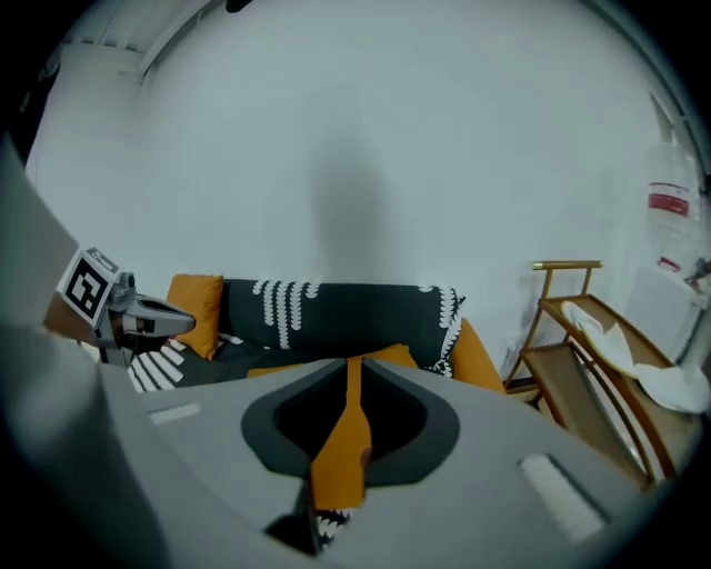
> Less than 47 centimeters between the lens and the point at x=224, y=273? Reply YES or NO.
NO.
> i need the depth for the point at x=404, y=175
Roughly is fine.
43 centimeters.
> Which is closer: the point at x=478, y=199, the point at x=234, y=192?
The point at x=478, y=199.
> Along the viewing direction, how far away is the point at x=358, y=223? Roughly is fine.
51 centimeters.
